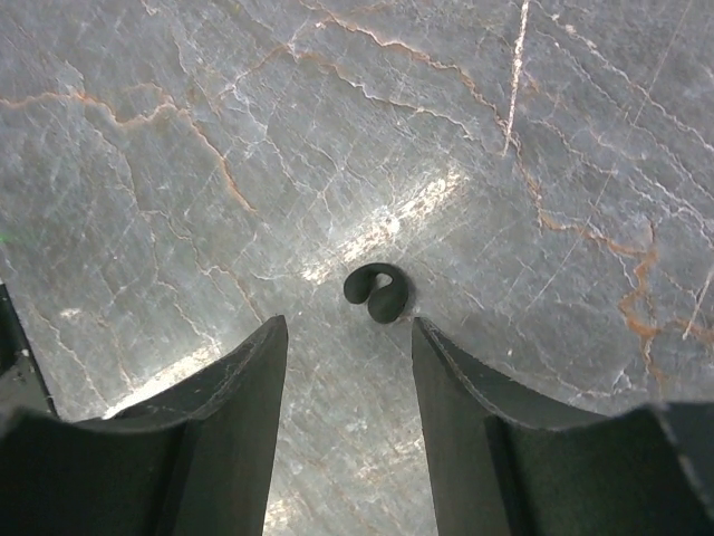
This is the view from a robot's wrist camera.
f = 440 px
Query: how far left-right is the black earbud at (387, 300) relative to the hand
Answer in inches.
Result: 0.6 inches right, approximately.
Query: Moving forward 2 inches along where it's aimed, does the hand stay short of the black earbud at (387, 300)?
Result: Nope.
